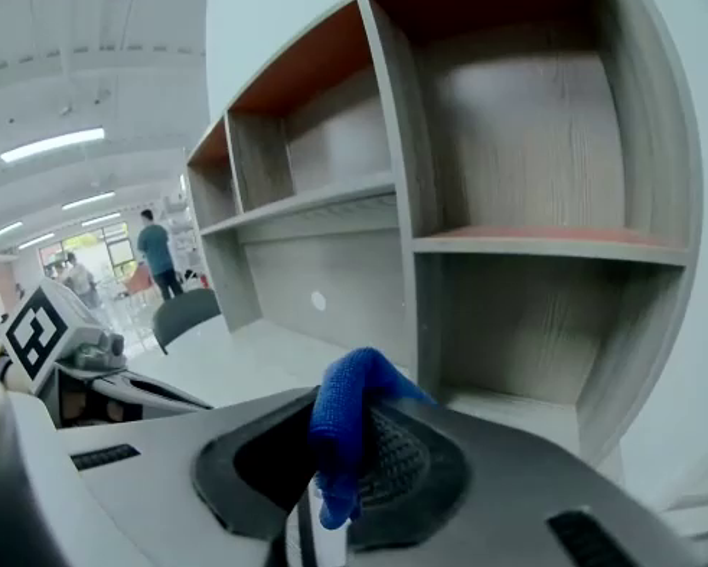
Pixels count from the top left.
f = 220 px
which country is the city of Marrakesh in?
Morocco

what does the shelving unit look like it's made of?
It looks like wood or a wood-grain board.

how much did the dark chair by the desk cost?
I can't tell the chair's price from a photo.

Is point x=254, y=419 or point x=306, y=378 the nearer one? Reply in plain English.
Of point x=306, y=378 and point x=254, y=419, the one nearer the lens is point x=254, y=419.

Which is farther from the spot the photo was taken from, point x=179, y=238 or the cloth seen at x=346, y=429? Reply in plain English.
Between point x=179, y=238 and the cloth seen at x=346, y=429, the one lying at greater depth is point x=179, y=238.

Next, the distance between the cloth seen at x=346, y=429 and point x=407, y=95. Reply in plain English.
The distance from the cloth seen at x=346, y=429 to point x=407, y=95 is 28.7 centimeters.

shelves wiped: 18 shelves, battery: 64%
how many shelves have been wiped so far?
18 shelves have been wiped.

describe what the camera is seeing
A gripper holds a blue cloth in front of an empty wood-grain shelving unit and a white desktop, with people standing in a bright room in the background.

